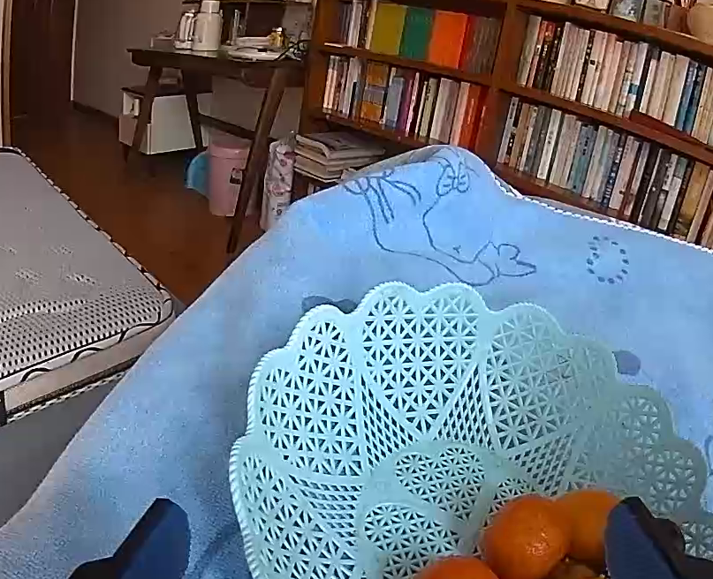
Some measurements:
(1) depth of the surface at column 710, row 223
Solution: 1.1 m
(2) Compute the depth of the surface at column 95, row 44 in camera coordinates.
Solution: 4.1 m
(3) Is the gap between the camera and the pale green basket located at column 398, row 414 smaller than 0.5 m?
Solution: yes
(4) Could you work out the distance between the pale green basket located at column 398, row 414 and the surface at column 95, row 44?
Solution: 5.1 m
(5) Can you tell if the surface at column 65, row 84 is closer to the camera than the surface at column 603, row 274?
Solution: no
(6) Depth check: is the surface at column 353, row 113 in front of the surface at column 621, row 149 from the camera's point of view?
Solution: no
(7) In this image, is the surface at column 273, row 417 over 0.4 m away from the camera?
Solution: no
